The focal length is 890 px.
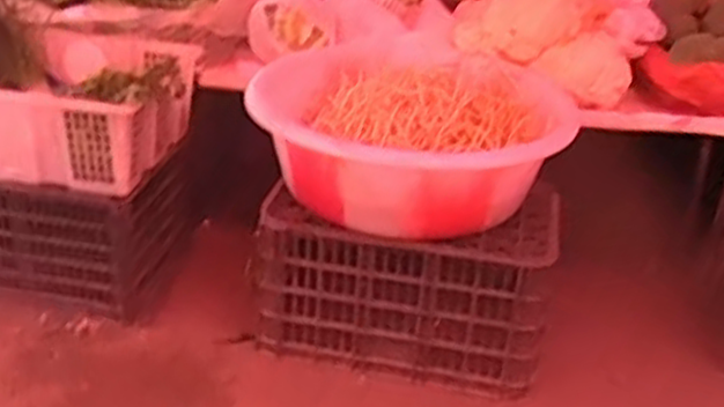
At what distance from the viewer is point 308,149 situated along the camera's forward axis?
1.30 meters

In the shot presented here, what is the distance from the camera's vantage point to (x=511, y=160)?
1.29 m

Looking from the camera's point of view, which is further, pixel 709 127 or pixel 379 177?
pixel 709 127

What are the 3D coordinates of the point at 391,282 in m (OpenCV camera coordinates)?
(0.046, 0.124, 1.391)

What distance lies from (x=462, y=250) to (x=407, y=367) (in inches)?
9.04

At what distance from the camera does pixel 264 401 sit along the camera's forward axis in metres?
1.33

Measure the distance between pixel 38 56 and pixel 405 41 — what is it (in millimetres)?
679

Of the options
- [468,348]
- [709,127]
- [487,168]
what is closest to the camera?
[487,168]

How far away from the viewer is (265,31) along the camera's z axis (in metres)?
1.74

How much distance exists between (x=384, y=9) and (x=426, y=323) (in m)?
0.67

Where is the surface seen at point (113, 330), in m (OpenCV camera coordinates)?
(-0.440, 0.225, 1.579)

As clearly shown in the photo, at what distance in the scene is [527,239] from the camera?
1.42 meters

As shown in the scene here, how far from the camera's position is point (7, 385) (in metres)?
1.45

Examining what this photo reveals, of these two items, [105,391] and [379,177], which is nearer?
[379,177]

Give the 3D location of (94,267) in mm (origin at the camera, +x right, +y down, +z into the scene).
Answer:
(-459, 111, 1531)

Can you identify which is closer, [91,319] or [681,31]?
[91,319]

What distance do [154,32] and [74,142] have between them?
36.3 cm

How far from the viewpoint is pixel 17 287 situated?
5.137ft

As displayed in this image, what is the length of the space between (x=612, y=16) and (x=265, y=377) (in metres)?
0.93

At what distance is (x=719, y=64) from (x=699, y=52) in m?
0.04

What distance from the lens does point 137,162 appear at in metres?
1.47

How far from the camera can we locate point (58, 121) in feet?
4.56

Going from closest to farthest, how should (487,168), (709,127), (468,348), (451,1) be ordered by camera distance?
(487,168) → (468,348) → (709,127) → (451,1)
